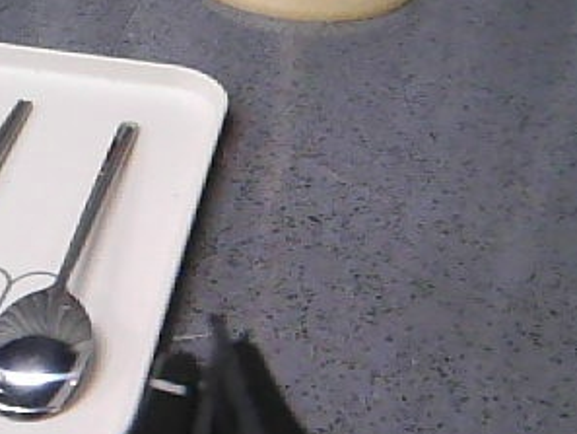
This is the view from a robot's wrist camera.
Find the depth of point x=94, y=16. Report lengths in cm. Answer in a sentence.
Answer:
Measured from the camera, point x=94, y=16 is 55.5 cm away.
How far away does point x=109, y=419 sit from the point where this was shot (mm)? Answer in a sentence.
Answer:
The distance between the lens and point x=109, y=419 is 308 mm.
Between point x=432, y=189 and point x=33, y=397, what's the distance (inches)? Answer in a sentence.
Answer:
As the crow flies, point x=432, y=189 to point x=33, y=397 is 8.2 in.
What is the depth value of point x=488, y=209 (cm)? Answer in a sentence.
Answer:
From the viewpoint of this photo, point x=488, y=209 is 42.9 cm away.
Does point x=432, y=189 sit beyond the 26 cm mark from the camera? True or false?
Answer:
true
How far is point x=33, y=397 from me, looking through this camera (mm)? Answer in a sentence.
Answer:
Point x=33, y=397 has a depth from the camera of 306 mm.
